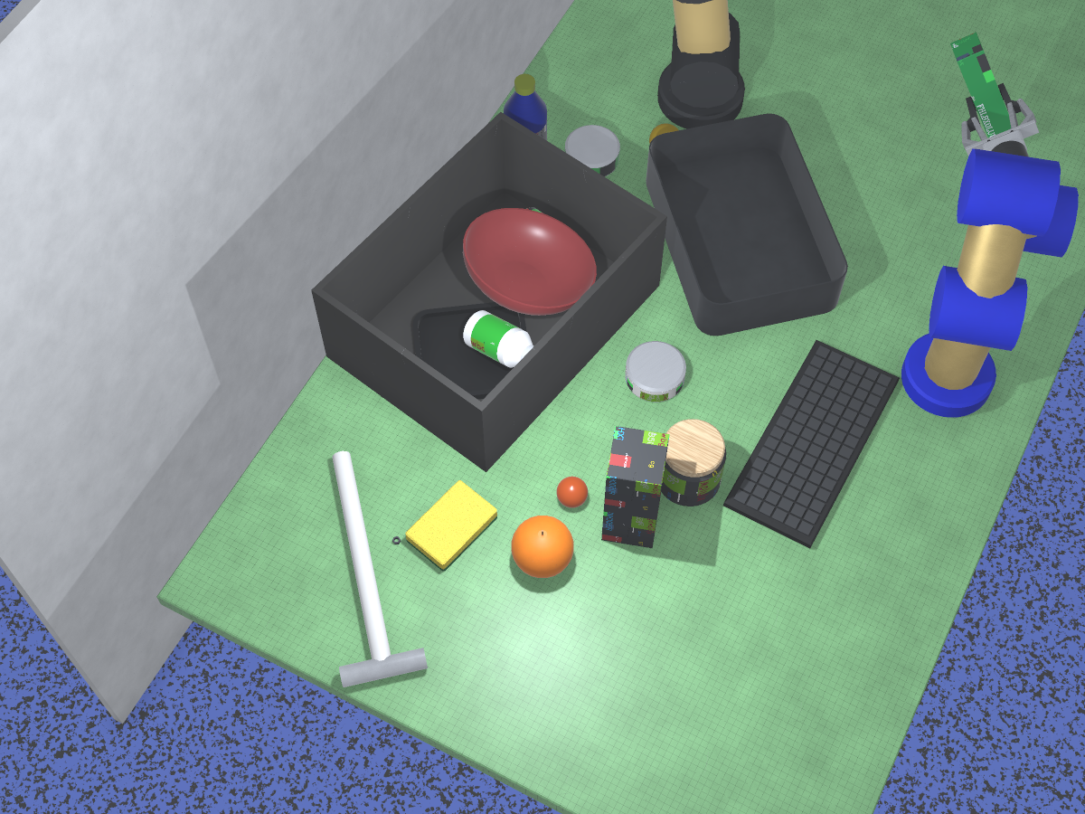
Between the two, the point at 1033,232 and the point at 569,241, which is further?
the point at 569,241

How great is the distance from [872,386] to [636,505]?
435 millimetres

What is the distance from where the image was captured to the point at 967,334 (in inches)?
79.39

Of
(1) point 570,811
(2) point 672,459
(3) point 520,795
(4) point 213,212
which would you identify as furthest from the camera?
(3) point 520,795

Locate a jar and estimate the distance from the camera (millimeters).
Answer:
[693,462], 2026 millimeters

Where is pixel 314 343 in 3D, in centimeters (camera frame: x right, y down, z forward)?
(-44.5, -12.4, 300.5)

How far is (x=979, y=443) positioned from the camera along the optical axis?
2.152 metres

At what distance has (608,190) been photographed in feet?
7.121

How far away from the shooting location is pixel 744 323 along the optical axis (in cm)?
222.8

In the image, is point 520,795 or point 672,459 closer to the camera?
point 672,459

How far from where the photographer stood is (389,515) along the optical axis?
6.881 feet

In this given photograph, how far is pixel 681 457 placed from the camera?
203.0 cm

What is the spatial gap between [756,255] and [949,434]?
1.293ft

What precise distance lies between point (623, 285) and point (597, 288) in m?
0.086

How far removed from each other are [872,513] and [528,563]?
48.0 centimetres

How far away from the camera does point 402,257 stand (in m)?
2.219

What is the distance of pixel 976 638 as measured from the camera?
118.48 inches

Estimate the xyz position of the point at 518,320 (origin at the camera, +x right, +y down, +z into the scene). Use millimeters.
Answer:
(-35, -126, 2248)
